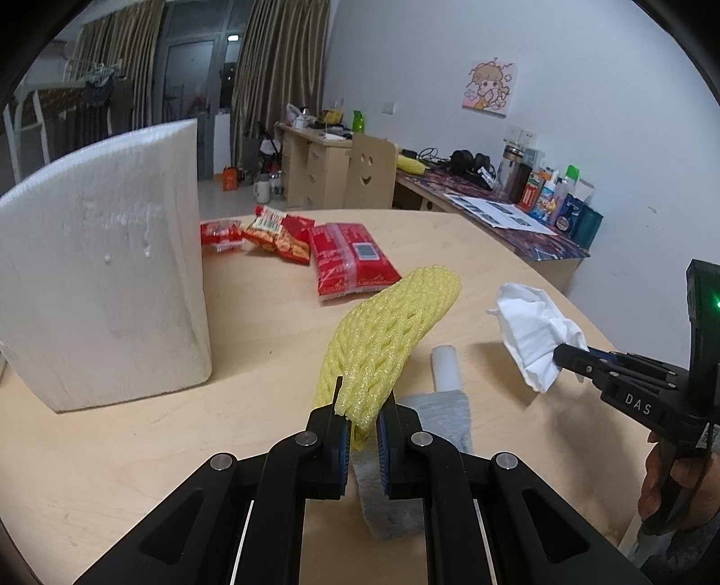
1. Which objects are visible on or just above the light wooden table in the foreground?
There are red packages, a large white object, a yellow textured item, a grey cloth, a small white cylinder and a crumpled white tissue-like item.
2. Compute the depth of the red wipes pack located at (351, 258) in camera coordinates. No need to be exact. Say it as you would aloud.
twenty-six centimetres
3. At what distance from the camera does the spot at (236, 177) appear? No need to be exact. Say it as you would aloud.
two hundred fifty-two centimetres
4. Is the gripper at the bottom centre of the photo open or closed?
Closed around a yellow item.
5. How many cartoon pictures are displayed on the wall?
There is one cartoon picture on the wall.
